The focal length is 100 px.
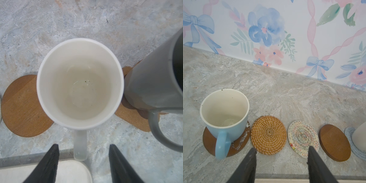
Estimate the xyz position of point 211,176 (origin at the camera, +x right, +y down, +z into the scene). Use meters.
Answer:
(-0.131, 0.165, 0.218)

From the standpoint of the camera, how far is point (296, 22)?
0.411m

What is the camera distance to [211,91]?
1.145 ft

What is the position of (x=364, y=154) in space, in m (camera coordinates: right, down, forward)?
(0.304, 0.197, 0.323)

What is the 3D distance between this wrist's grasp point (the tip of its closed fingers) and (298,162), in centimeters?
22.5

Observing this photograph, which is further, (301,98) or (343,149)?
(301,98)

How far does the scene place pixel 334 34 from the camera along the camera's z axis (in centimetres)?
43.3

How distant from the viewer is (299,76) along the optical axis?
52.5cm

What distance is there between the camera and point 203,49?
0.500 metres

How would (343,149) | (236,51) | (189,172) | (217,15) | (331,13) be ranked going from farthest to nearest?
(236,51) > (217,15) > (331,13) > (343,149) > (189,172)

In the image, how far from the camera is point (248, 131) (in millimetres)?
282

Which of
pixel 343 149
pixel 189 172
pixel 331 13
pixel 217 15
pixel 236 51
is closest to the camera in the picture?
pixel 189 172

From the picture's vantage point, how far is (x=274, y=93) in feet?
1.341

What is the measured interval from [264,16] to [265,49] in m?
0.119

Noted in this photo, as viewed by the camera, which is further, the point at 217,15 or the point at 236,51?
the point at 236,51

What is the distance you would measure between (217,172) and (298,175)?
0.617 feet

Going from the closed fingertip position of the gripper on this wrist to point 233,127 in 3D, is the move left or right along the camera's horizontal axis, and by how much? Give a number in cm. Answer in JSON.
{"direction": "left", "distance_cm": 7.6}

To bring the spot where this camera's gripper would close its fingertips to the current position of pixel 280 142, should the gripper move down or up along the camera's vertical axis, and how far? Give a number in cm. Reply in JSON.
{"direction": "down", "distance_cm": 8.2}

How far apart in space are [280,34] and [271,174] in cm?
46.1

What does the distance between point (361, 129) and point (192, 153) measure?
1.537 feet

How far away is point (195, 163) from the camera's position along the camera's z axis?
227mm

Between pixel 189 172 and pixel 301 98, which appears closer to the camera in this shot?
pixel 189 172

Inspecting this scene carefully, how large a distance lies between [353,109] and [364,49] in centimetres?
27.0

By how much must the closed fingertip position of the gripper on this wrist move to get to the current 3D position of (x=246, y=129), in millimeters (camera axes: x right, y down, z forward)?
(-80, 44, 190)

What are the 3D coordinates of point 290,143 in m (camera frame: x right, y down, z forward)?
(0.048, 0.141, 0.289)

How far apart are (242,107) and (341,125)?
376 millimetres

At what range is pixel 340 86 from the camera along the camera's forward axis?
1.834 feet
